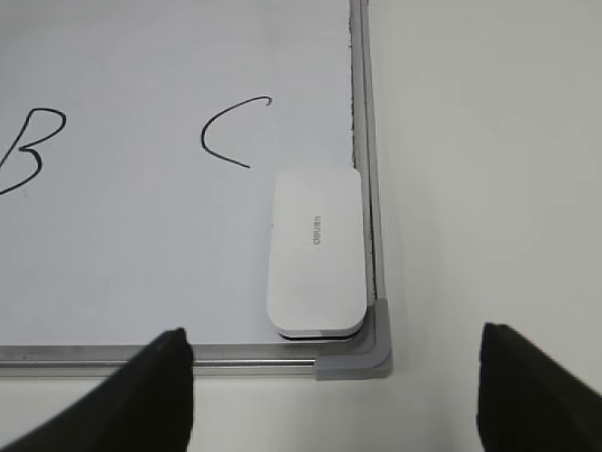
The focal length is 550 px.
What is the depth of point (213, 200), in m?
0.411
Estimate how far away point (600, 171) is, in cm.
42.4
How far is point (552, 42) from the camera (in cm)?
51.6
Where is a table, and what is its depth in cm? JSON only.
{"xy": [516, 168], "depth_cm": 42.8}
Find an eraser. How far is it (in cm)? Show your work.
Position in the image: (315, 252)
Endpoints: (269, 252), (363, 252)
Apparent span = 363 - 269 = 94 px
Real span: about 6.0 cm
Distance from the camera = focal length * real span / apparent span = 550 * 6.0 / 94 = 35.1 cm
